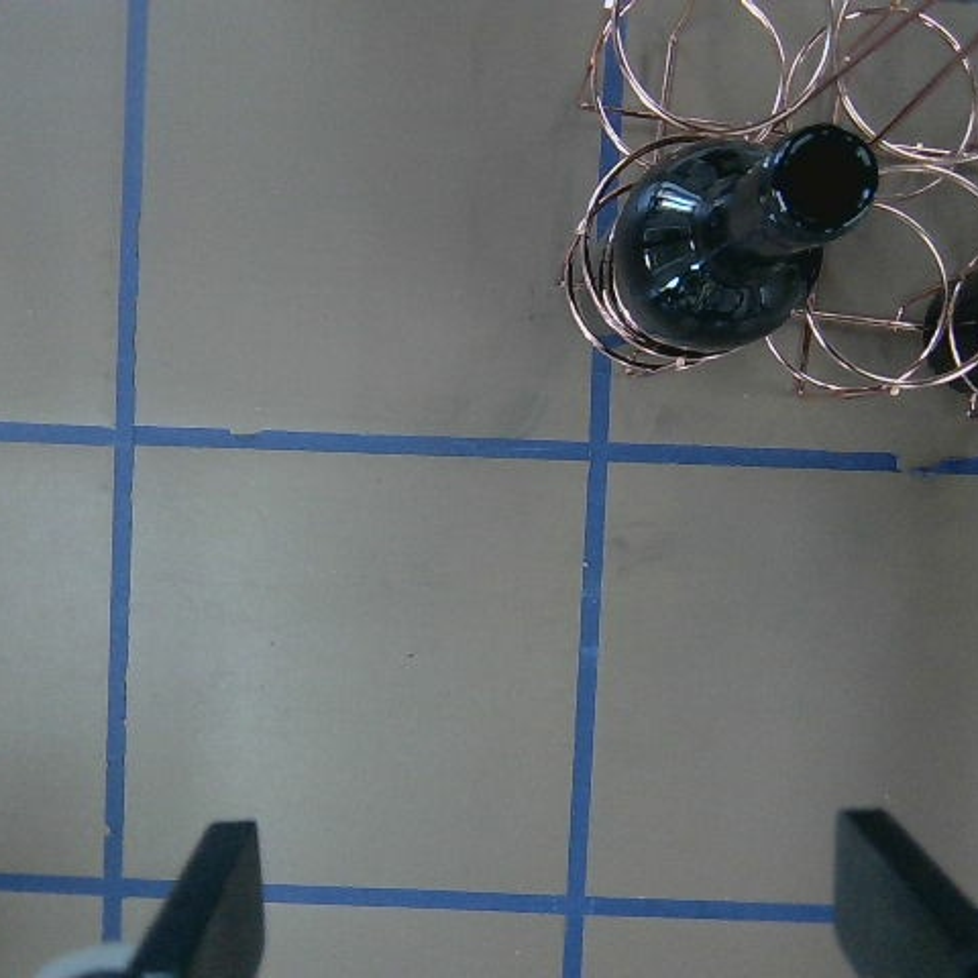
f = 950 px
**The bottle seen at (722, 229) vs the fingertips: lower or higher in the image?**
Higher.

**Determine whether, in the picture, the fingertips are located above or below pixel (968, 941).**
Above.

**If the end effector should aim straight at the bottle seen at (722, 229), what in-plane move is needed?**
6.4 cm right; 12.1 cm up.

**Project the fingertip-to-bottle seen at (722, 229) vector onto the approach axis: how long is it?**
Approximately 14.1 cm.

